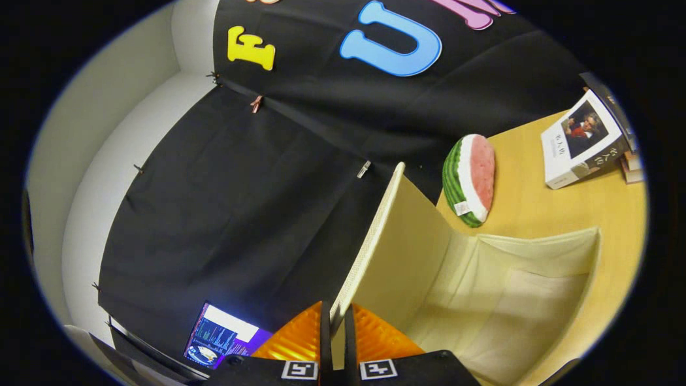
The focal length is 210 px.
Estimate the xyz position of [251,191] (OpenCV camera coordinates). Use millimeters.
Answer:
(-400, -18, 886)

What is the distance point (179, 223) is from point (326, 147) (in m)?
0.81

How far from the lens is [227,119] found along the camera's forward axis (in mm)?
923

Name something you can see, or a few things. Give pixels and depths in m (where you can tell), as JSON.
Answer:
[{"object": "desk", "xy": [568, 202]}, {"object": "storage box", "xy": [502, 300]}, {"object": "book", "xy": [581, 139]}, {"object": "lit screen", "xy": [222, 336], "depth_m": 0.619}, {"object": "watermelon-slice toy", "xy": [470, 179], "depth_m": 0.448}]

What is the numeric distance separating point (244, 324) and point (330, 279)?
456 mm

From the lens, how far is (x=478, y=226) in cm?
47.6

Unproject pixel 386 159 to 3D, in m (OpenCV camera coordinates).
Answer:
(0.195, -0.179, 0.947)

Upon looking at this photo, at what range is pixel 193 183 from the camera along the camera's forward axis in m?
0.84

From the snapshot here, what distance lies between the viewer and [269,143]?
0.93m

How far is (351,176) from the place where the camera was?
96.6 cm

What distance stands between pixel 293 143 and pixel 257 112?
28.7cm

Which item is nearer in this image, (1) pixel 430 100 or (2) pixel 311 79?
(1) pixel 430 100

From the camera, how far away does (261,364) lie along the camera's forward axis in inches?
2.08

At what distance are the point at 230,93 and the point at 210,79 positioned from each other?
262mm

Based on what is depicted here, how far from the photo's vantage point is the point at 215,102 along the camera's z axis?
92.5 cm

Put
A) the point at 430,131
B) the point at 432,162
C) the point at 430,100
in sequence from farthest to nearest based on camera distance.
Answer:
the point at 432,162 → the point at 430,131 → the point at 430,100

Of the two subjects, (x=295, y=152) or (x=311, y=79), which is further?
(x=295, y=152)

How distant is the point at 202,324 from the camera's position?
0.61 m
